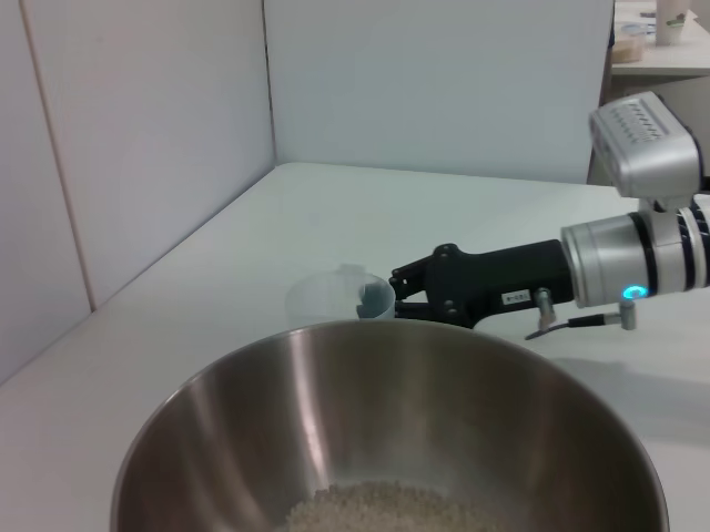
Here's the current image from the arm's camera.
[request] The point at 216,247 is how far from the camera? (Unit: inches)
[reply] 27.0 inches
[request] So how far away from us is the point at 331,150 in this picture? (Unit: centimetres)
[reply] 88.5 centimetres
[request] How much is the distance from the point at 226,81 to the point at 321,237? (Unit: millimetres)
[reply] 215 millimetres
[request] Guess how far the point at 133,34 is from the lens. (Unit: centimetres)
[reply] 58.9 centimetres
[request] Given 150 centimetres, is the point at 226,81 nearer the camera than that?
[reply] yep
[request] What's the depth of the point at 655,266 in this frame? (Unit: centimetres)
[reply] 42.8 centimetres
